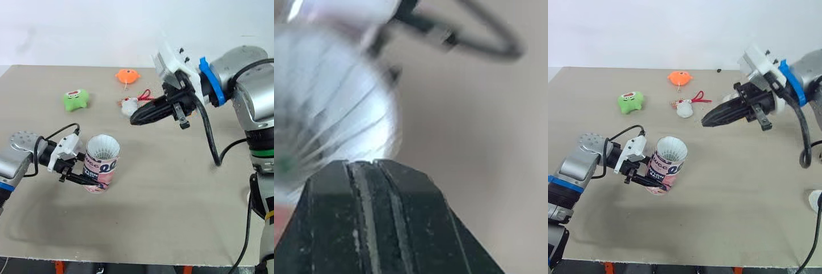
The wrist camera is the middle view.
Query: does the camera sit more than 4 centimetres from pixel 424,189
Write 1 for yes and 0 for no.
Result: 1
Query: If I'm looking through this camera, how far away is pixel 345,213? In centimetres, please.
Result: It's roughly 6.9 centimetres from the lens.
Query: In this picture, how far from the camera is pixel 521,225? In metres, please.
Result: I'd say 0.341 metres.
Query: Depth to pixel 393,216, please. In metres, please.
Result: 0.070 metres or so.
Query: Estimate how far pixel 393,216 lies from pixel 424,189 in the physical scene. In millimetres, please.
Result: Looks like 8 millimetres.
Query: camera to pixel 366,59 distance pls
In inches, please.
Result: The camera is 8.1 inches from pixel 366,59.
